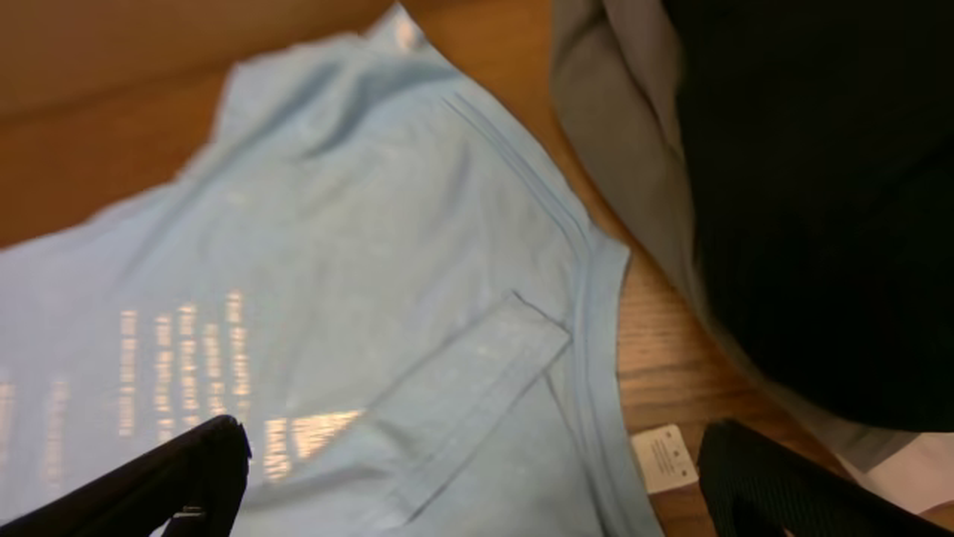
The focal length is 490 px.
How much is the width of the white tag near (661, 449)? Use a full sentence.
The physical width of the white tag near (661, 449) comes out to 2.3 cm.
